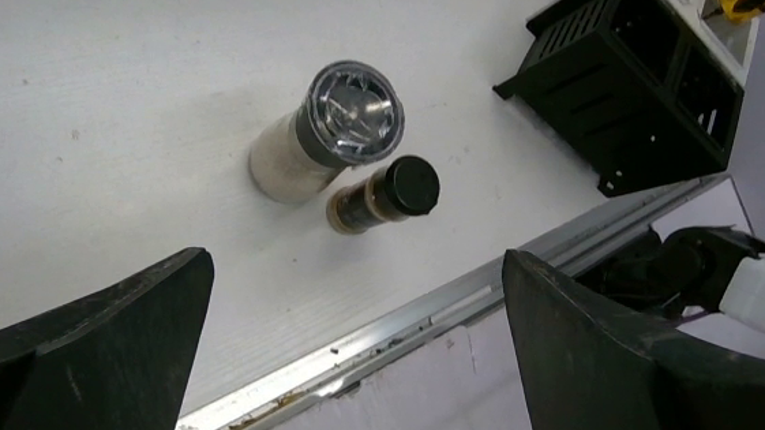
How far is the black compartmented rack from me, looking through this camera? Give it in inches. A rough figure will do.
18 inches
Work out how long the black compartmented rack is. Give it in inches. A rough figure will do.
9 inches
